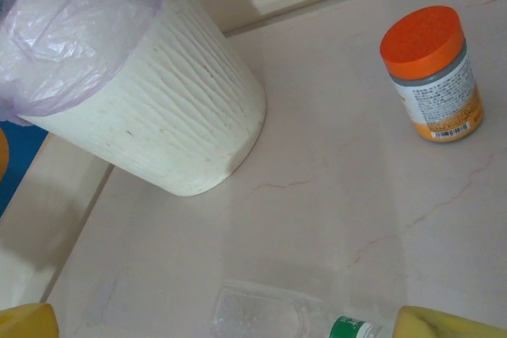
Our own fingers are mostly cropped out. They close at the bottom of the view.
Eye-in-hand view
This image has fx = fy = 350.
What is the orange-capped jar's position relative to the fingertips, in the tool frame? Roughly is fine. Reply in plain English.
136 mm to the right, 57 mm up and 192 mm forward from the fingertips.
